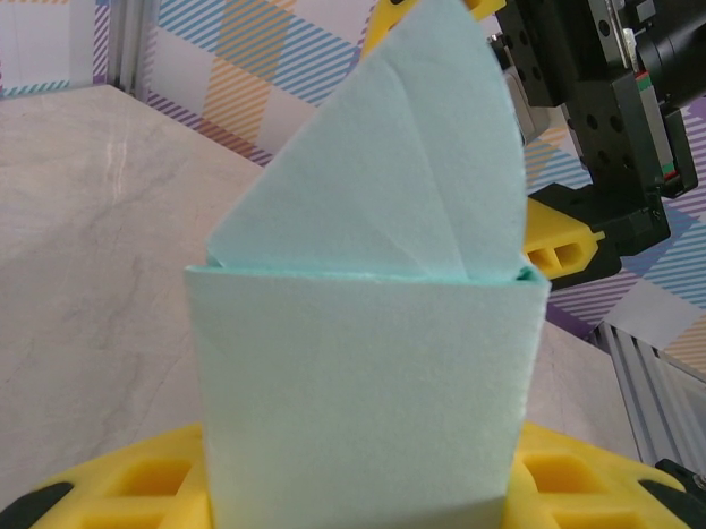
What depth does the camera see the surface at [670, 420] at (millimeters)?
461
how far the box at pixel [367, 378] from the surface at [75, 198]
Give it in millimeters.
409
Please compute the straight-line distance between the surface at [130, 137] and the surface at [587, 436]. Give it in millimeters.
546
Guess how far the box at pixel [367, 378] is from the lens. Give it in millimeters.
50
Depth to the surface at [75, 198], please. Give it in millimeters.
375
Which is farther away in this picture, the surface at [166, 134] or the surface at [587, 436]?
surface at [166, 134]
